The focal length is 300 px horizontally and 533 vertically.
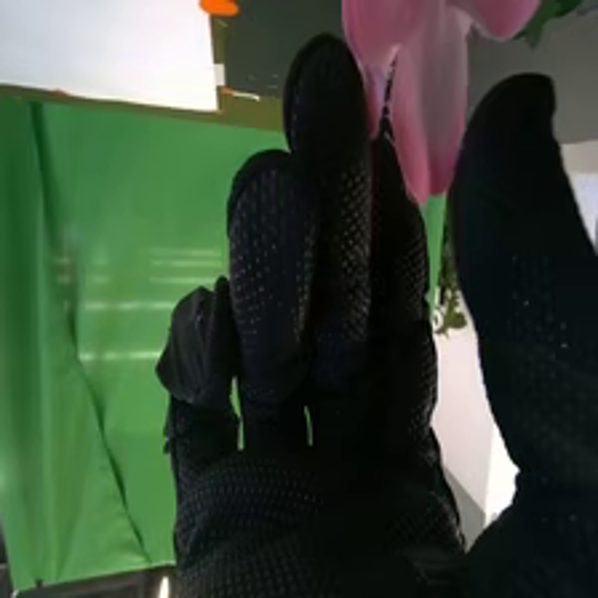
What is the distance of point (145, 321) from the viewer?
1178 mm

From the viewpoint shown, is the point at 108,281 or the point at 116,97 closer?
the point at 116,97

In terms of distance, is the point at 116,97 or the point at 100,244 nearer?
the point at 116,97

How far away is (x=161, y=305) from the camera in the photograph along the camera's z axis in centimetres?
118.3

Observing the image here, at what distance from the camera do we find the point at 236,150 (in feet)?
3.84

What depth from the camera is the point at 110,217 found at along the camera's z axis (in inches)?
42.97

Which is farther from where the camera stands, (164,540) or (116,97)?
(164,540)

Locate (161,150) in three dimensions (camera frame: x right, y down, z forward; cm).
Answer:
(-51.3, -30.0, 109.8)

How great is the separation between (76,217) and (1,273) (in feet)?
0.85

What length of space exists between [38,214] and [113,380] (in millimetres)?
418

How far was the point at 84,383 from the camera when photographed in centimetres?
118.0

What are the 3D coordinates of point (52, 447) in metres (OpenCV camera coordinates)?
(-0.979, 0.332, 1.172)

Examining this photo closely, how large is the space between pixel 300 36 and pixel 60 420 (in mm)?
1413

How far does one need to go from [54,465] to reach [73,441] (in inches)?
3.28

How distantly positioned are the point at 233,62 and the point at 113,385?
1.24m

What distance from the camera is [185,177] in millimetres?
1133

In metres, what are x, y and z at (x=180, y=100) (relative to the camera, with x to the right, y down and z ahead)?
(-0.121, -0.110, 0.298)

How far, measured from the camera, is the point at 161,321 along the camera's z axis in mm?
1193

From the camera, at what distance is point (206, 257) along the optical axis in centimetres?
119.8

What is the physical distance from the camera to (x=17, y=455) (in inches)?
44.59

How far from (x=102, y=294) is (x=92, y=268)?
0.07m
